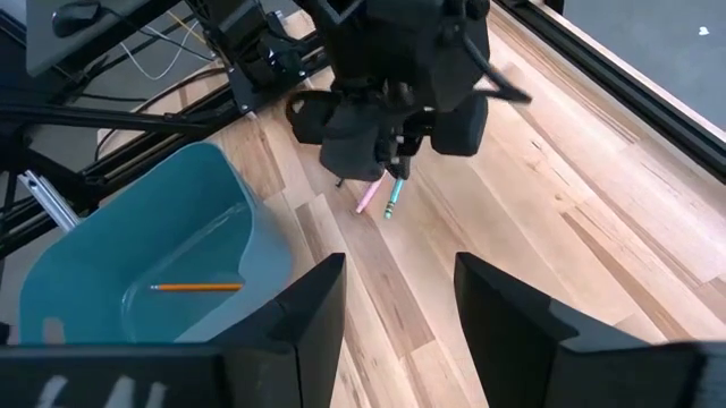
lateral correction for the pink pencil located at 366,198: Left.
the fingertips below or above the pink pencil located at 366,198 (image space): Below.
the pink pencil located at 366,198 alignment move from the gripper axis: Left: 0.014 m, down: 0.103 m.
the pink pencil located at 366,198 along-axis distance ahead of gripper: 0.346 m.
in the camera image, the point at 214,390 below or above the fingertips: Below.
